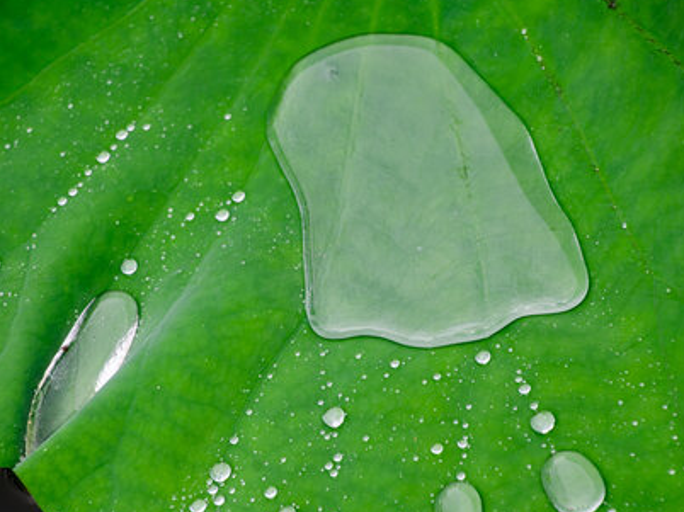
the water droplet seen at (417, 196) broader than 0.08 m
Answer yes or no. No
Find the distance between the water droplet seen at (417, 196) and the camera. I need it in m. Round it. 0.15
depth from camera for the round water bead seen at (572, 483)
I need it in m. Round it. 0.14
